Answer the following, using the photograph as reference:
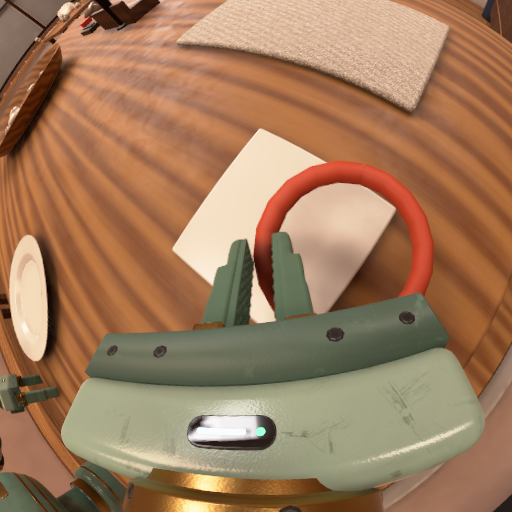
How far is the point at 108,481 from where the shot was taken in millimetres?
315

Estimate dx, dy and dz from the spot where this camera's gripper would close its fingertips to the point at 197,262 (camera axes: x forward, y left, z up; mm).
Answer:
(75, 61, -11)

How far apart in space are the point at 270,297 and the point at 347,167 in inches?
3.92

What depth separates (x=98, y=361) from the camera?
63 millimetres

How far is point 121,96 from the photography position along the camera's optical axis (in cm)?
31.2

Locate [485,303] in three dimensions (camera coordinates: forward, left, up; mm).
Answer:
(156, -231, -48)

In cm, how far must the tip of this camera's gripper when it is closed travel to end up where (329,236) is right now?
7.6

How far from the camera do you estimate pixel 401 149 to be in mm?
193

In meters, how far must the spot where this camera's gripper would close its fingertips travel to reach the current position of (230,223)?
0.080

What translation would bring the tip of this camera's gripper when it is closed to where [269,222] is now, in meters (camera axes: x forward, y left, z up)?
(0.000, -0.005, 0.017)

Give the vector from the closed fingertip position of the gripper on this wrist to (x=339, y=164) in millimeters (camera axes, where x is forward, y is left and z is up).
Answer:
(-8, -52, 57)

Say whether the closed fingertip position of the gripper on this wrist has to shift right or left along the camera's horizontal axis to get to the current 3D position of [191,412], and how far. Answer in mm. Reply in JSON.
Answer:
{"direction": "left", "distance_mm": 19}

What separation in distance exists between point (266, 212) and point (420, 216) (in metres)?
0.104

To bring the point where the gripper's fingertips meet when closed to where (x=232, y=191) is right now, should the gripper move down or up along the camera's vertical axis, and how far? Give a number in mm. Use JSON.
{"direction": "up", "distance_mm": 58}

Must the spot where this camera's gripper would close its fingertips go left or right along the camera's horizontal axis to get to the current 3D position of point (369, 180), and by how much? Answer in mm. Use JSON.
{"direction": "right", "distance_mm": 71}

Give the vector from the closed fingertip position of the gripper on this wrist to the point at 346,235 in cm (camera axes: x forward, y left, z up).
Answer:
(4.2, -7.4, 1.3)

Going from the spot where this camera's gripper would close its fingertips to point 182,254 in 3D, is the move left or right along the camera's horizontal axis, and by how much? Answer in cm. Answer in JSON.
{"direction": "left", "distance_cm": 7.9}

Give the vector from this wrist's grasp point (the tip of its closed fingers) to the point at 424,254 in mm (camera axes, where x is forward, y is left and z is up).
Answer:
(-27, -103, -3)

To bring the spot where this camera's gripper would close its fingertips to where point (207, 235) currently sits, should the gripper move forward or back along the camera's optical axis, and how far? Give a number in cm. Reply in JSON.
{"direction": "forward", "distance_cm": 7.5}
